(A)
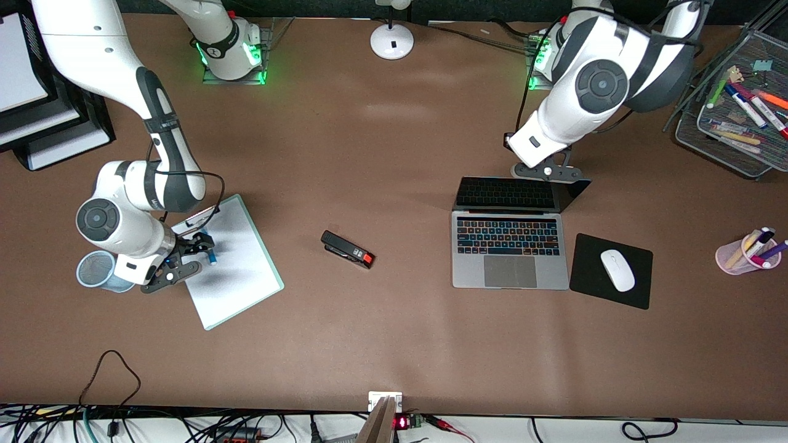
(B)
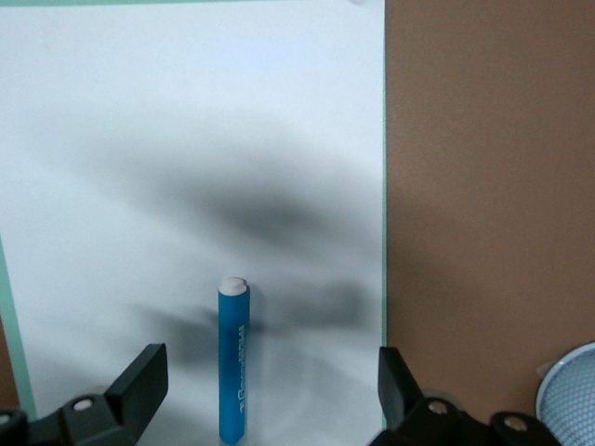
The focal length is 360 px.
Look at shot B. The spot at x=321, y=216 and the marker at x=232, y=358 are 9.3 cm apart.
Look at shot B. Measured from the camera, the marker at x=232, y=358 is 20.0 cm away.
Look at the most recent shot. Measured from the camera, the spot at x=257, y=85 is 18.5 cm away.
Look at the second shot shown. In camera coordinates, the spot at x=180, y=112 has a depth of 18.6 cm.
